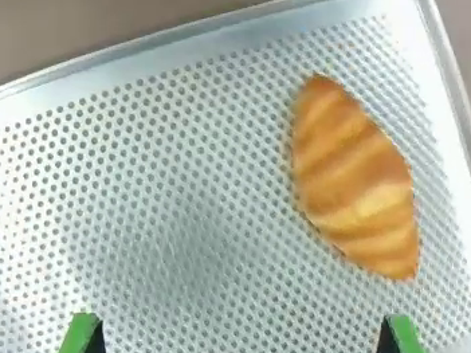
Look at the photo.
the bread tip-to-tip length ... 0.122 metres
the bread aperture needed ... 0.068 metres
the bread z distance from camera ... 0.281 metres
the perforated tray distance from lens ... 0.312 metres
